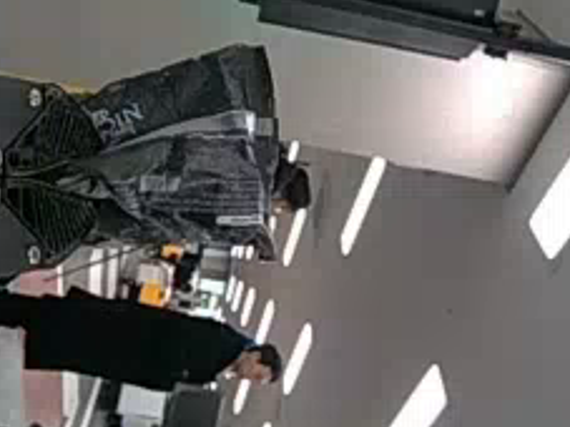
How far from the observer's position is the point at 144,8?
7.560 feet

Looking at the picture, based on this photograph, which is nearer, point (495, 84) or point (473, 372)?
point (495, 84)

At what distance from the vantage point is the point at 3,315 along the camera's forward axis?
3.088 metres

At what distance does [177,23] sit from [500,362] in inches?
88.21

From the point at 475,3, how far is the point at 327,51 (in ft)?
2.959

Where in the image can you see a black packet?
(192, 172)

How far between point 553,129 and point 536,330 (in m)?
0.966

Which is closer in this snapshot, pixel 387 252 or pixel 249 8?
pixel 249 8

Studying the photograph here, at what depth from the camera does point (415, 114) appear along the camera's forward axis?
2.651 meters

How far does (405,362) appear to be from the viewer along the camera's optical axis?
3.737 metres

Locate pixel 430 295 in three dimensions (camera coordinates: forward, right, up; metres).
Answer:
(3.577, 0.938, -0.523)

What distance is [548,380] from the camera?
2398 mm

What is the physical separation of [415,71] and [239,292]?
6.112 meters

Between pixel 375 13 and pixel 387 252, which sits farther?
pixel 387 252

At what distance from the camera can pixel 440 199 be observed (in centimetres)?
369.3

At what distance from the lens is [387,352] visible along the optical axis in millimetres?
4061

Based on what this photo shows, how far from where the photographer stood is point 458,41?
1.718m

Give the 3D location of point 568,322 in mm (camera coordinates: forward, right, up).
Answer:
(2324, 1184, -454)
